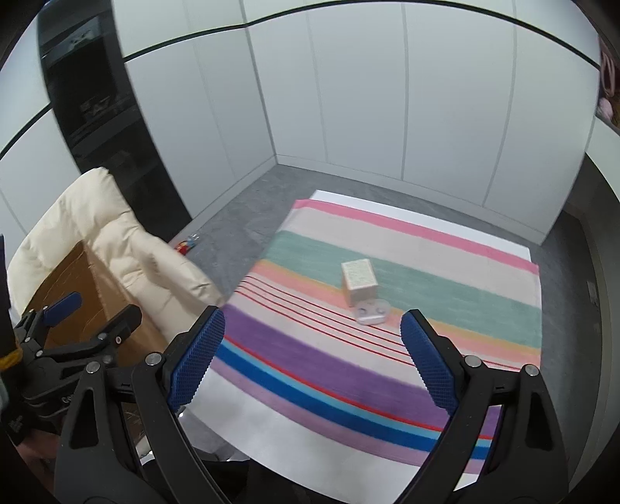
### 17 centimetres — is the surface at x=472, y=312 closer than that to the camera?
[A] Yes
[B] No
B

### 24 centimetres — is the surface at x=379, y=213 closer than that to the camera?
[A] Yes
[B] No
B

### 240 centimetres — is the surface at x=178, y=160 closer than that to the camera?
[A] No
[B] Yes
B

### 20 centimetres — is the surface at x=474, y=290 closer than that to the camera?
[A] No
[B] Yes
A

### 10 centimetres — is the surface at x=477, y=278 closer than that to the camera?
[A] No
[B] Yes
A

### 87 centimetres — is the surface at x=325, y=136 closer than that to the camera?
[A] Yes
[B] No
B

